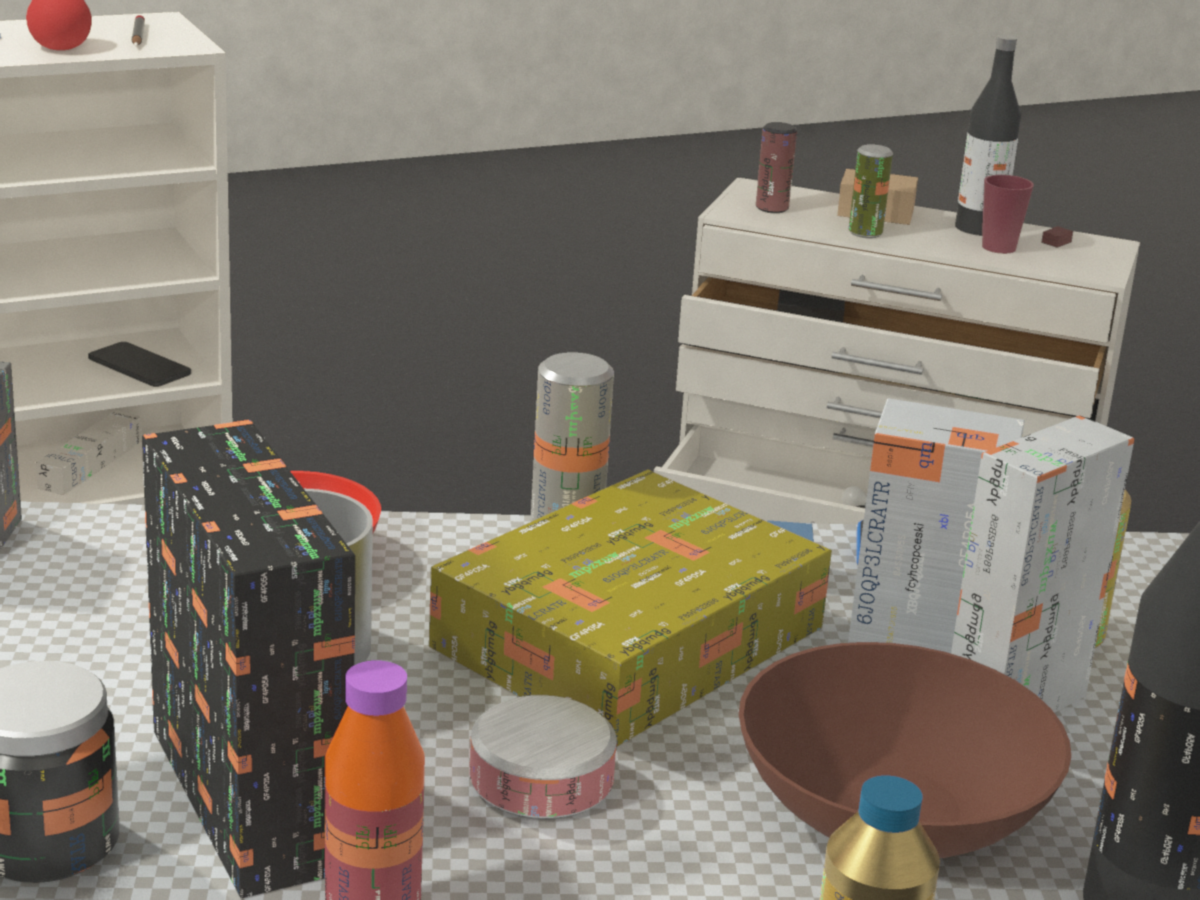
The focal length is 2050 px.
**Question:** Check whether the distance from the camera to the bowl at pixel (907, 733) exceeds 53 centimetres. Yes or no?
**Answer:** yes

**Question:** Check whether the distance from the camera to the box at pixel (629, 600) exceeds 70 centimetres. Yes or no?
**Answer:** yes

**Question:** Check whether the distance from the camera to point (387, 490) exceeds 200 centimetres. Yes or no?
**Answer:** yes

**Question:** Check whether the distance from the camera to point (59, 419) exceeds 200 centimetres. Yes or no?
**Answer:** yes

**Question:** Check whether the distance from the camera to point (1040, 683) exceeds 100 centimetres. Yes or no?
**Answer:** yes

